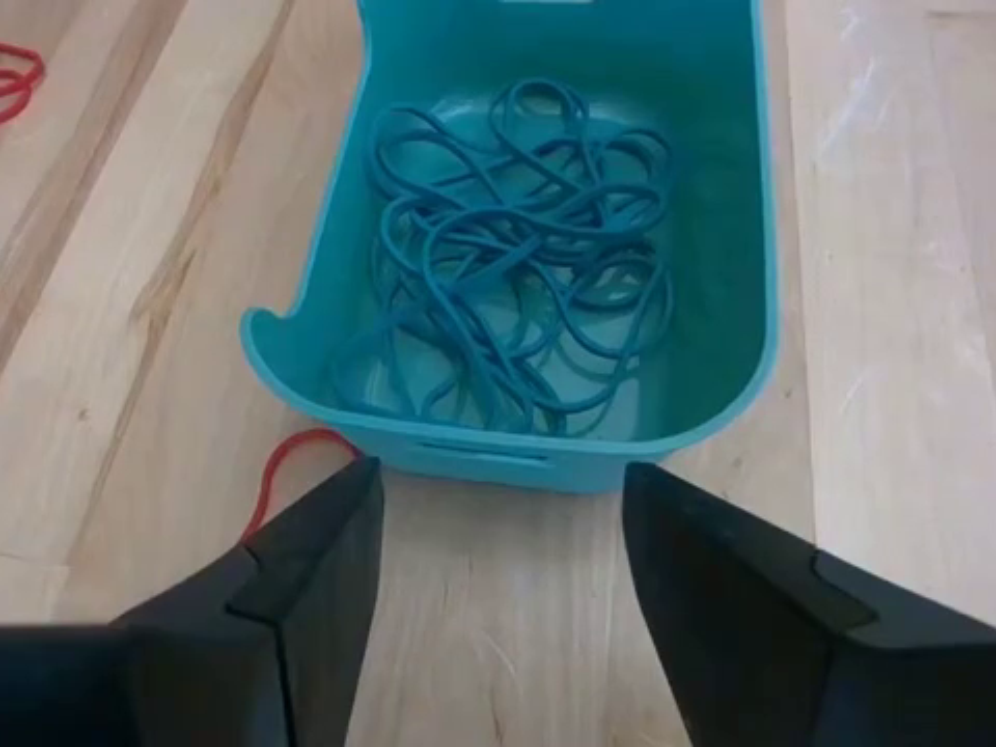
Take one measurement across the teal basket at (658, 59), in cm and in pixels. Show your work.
True size ≈ 10.5 cm
Edges: (312, 245), (775, 245)
Size in pixels = 775 - 312 = 463 px
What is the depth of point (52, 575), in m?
0.177
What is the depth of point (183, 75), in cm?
25.7
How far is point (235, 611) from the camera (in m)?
0.061
